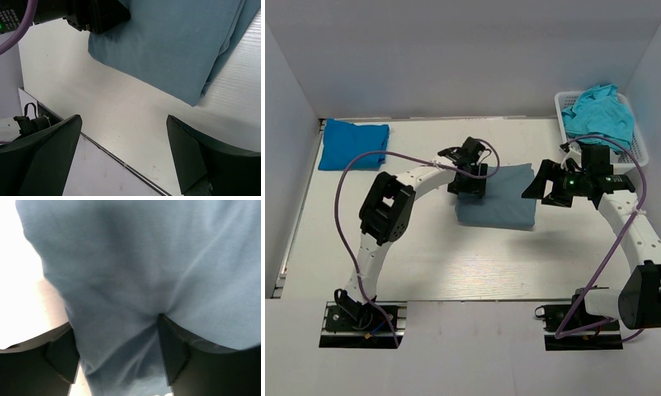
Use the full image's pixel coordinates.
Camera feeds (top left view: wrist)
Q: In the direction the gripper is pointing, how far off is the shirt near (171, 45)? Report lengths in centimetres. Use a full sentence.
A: Moving straight along its axis, the tool tip reaches the level of the shirt near (171, 45) after 14.1 centimetres.
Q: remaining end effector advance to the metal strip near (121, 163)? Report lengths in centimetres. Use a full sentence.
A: Counting only the direction the gripper points, the metal strip near (121, 163) is ahead of the jaw tips by 5.5 centimetres.
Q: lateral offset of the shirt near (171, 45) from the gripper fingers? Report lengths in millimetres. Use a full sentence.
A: The side offset from the fingertips to the shirt near (171, 45) works out to 69 millimetres to the right.
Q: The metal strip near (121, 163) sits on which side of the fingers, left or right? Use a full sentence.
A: Relative to the gripper, the metal strip near (121, 163) is on the left.
